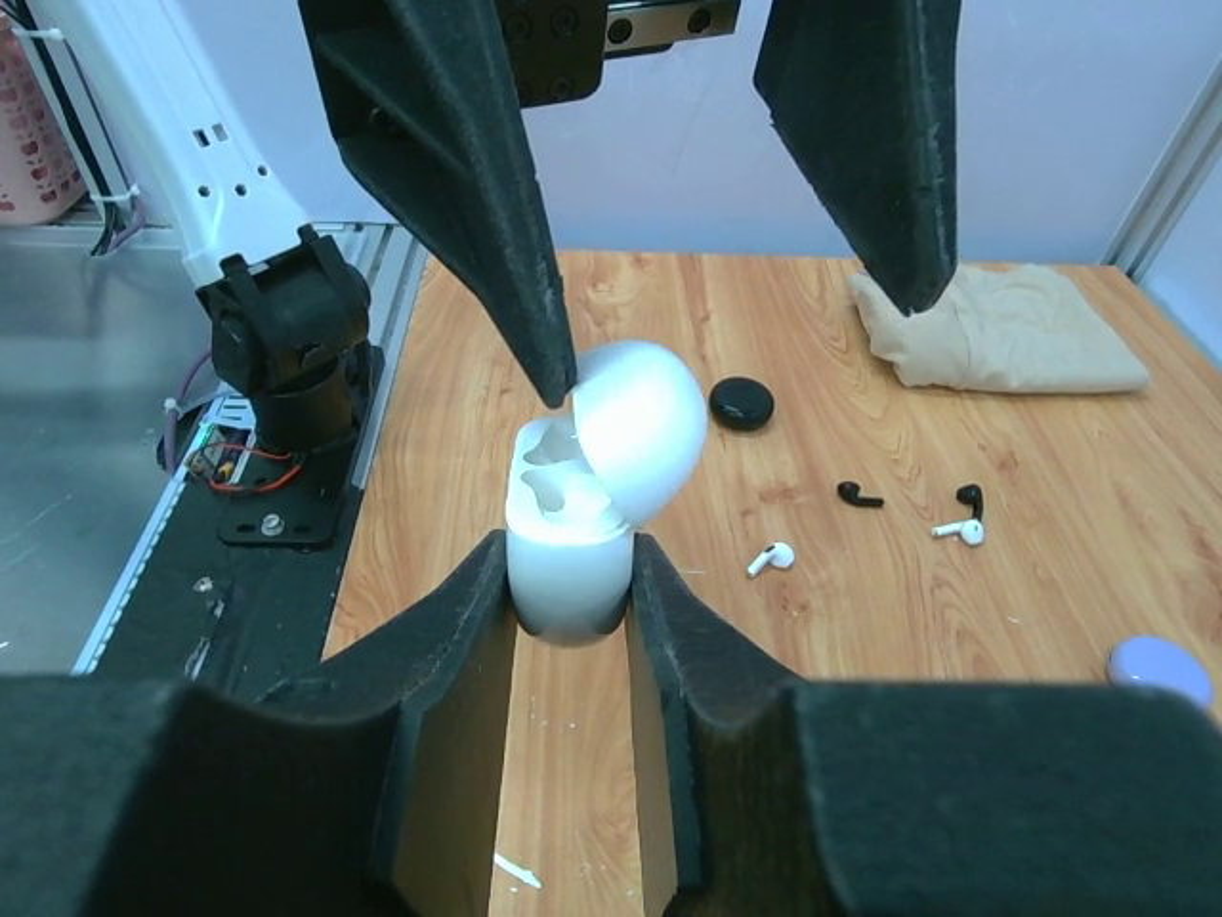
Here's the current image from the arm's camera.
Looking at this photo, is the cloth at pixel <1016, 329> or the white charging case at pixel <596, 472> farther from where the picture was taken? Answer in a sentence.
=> Of the two, the cloth at pixel <1016, 329> and the white charging case at pixel <596, 472>, the farther is the cloth.
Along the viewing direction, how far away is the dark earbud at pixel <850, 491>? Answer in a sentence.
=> The distance from the camera to the dark earbud at pixel <850, 491> is 51.1 centimeters.
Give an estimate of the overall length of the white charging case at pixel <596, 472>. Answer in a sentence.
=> In the real world, the longest dimension of the white charging case at pixel <596, 472> is about 5.0 centimeters.
